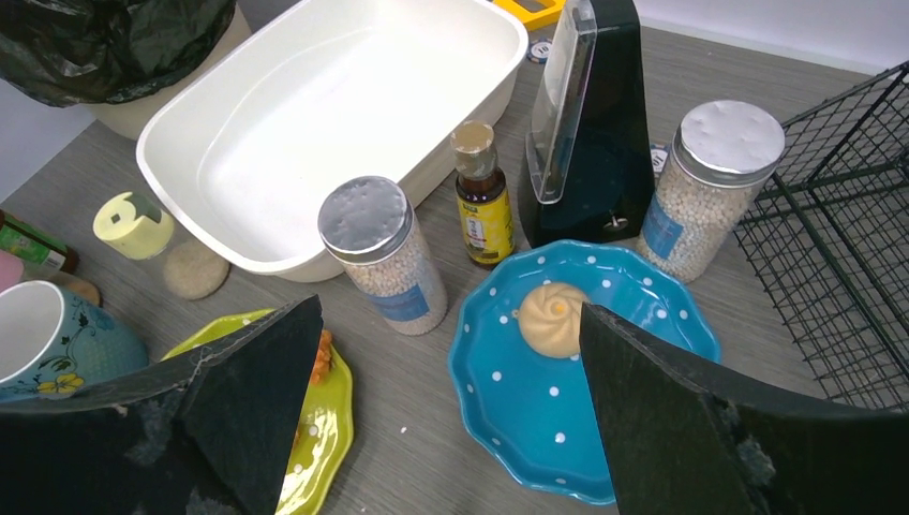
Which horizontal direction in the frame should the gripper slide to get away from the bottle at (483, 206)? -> left
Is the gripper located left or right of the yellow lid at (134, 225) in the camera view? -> right
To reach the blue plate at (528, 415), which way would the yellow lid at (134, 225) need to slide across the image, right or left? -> right
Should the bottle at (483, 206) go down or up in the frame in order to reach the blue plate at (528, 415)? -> down
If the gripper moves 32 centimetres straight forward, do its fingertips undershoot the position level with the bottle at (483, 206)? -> no
